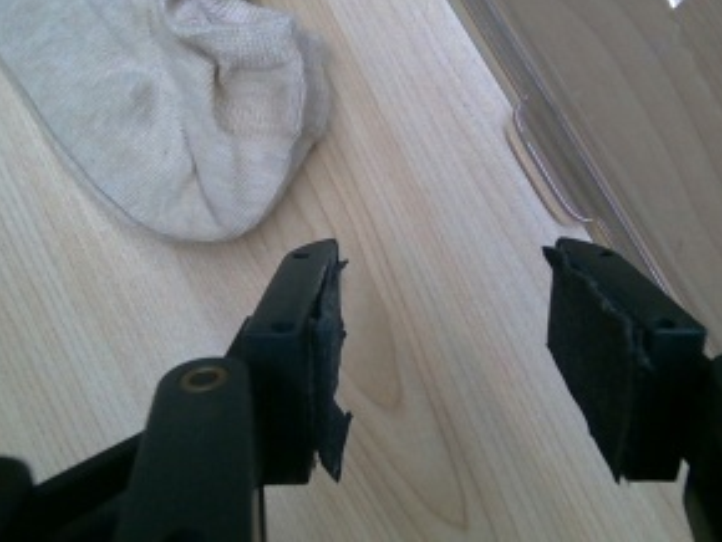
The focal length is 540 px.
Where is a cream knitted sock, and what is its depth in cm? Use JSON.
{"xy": [168, 75], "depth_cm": 16.4}
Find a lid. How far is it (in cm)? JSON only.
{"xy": [713, 65], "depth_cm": 18.0}
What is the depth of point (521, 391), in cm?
16.3
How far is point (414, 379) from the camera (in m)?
0.161
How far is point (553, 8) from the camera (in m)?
0.178
